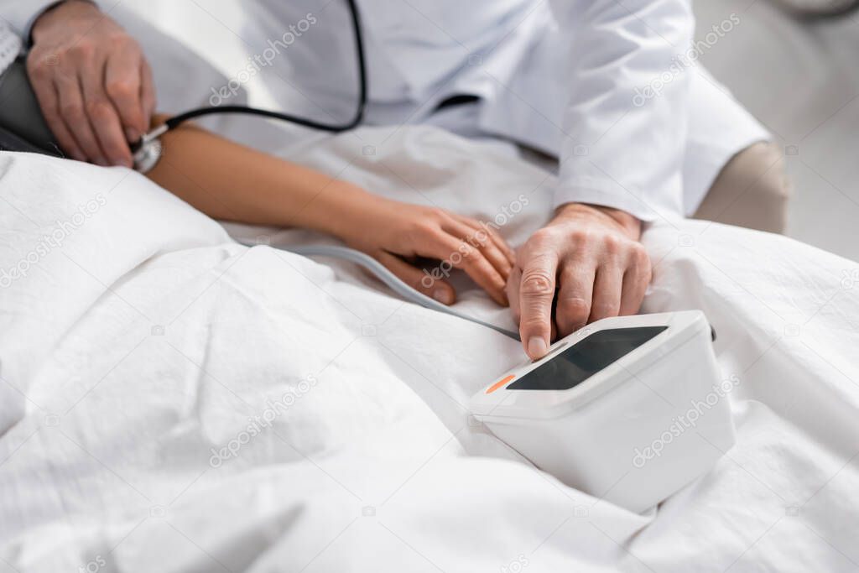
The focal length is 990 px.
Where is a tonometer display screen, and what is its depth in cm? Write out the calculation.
Pixel: (585, 357)
Opposite edges: (507, 388), (667, 326)
Apparent size = sqrt((667 - 507)^2 + (388 - 326)^2) = 172 px
Actual size: about 12.2 cm
Distance = focal length * actual size / apparent size = 990 * 12.2 / 172 = 70.2 cm
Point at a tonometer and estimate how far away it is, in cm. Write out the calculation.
Pixel: (617, 408)
Opposite edges: (478, 419), (726, 398)
Apparent size = sqrt((726 - 478)^2 + (419 - 398)^2) = 249 px
Actual size: about 17.0 cm
Distance = focal length * actual size / apparent size = 990 * 17.0 / 249 = 67.6 cm
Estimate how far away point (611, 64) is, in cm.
97.3
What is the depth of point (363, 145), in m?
0.992
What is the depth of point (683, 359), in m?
0.665
